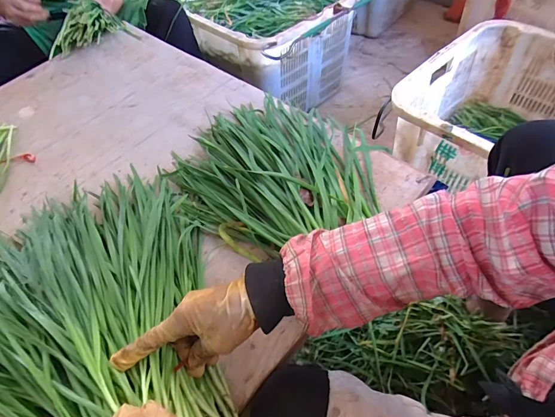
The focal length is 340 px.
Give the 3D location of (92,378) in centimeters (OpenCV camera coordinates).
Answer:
(-17.6, 16.1, 32.7)

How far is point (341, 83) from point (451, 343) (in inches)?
38.47

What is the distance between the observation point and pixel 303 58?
102.8 centimetres

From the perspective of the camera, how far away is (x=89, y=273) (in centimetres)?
42.4

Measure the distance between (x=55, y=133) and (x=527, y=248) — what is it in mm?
793

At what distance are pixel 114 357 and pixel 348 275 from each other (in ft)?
0.783

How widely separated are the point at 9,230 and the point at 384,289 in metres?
0.582

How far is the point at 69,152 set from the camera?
656mm

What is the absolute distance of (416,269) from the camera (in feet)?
0.962

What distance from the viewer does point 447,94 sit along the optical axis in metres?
0.918

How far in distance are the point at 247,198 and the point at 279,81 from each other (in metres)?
0.626

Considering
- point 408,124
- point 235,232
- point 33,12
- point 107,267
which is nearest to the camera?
point 107,267

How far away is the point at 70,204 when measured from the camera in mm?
580

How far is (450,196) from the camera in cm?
30.1

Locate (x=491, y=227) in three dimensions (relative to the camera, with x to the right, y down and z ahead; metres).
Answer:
(0.174, 0.015, 0.280)

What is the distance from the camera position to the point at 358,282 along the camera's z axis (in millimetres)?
311

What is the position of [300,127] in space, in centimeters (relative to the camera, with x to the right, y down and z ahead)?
(4.2, -14.7, 62.5)

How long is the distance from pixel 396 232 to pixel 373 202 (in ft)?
0.737

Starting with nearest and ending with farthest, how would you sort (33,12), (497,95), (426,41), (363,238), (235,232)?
(363,238) < (235,232) < (33,12) < (497,95) < (426,41)

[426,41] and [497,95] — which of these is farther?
[426,41]

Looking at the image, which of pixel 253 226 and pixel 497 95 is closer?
pixel 253 226

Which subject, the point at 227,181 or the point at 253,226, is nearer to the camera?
the point at 253,226

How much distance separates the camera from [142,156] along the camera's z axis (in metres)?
0.632
